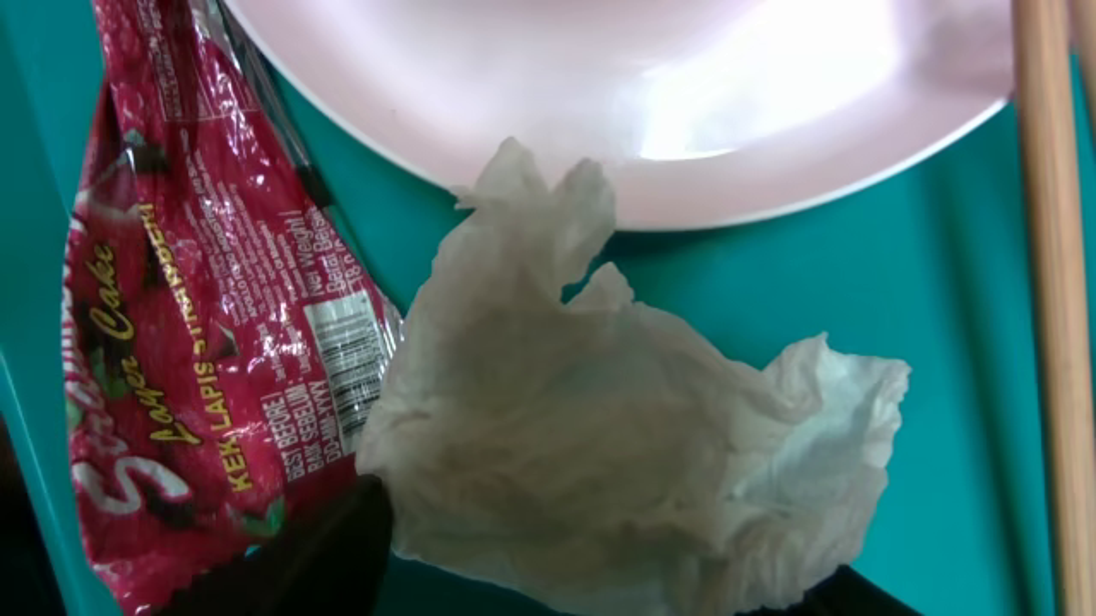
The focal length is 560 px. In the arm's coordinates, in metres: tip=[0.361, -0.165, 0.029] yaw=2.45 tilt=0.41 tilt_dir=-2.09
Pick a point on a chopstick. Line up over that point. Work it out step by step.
Chopstick: at (1071, 555)
Spot straight below the gripper: (544, 506)
Offset right in the picture: about 0.109 m
Offset up in the picture: about -0.017 m
Picture right, in the arm's axes = (cos(yaw), sin(yaw)) = (cos(2.45), sin(2.45)) = (-0.770, 0.638)
Picture up, in the arm's axes = (-sin(yaw), cos(yaw)) = (-0.638, -0.770)
Move = offset right * picture right + offset up * picture up = 0.109 * (-0.770, 0.638) + (-0.017) * (-0.638, -0.770) = (-0.073, 0.083) m
New position = tip + move = (0.361, -0.165) + (-0.073, 0.083) = (0.288, -0.082) m
Distance to move = sqrt((-0.073)^2 + 0.083^2) = 0.111 m
Already lined up (within 0.02 m)? 0.111 >= 0.02, so no
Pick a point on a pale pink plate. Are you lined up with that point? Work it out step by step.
Pale pink plate: at (750, 105)
Spot straight below the gripper: (544, 506)
Offset right in the picture: about 0.038 m
Offset up in the picture: about 0.075 m
Picture right, in the arm's axes = (cos(yaw), sin(yaw)) = (cos(2.45), sin(2.45)) = (-0.770, 0.638)
Picture up, in the arm's axes = (-sin(yaw), cos(yaw)) = (-0.638, -0.770)
Move = offset right * picture right + offset up * picture up = 0.038 * (-0.770, 0.638) + 0.075 * (-0.638, -0.770) = (-0.077, -0.034) m
New position = tip + move = (0.361, -0.165) + (-0.077, -0.034) = (0.284, -0.199) m
Distance to move = sqrt((-0.077)^2 + (-0.034)^2) = 0.084 m
Lined up (within 0.02 m)? 0.084 >= 0.02, so no
